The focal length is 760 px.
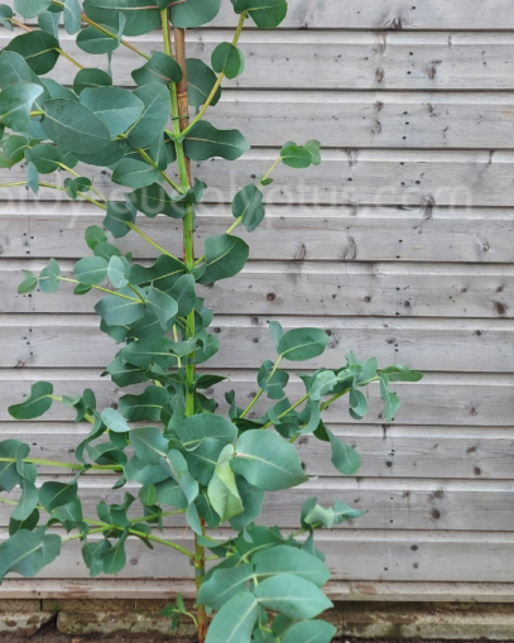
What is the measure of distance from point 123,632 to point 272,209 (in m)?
1.11

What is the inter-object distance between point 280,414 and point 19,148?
65 centimetres

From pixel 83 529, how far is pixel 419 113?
42.7 inches

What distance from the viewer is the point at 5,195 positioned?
5.41ft

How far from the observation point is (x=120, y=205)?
1.23 m

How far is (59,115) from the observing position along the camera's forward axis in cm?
83

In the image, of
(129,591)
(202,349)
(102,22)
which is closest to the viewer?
(102,22)

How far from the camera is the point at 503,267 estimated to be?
1790 millimetres

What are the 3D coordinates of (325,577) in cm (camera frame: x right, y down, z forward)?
(7, 25, 82)

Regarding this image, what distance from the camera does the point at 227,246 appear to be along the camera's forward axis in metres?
1.22

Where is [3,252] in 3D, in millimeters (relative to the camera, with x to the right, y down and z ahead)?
(-573, -157, 1697)

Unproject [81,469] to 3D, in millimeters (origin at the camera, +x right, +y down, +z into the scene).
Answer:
(-288, 236, 1292)

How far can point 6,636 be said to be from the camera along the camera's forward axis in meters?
2.00

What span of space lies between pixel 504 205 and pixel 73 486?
1106mm

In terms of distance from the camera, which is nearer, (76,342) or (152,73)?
(152,73)

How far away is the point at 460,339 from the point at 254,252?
20.8 inches

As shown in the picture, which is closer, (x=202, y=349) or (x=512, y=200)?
(x=202, y=349)

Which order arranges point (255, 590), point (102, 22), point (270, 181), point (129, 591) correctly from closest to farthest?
1. point (255, 590)
2. point (102, 22)
3. point (270, 181)
4. point (129, 591)

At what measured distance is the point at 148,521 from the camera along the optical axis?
4.43 feet

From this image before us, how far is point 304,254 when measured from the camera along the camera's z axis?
5.70ft

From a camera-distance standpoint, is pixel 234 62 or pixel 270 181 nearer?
pixel 234 62

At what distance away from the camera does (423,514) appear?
197cm

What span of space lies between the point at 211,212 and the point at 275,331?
45cm
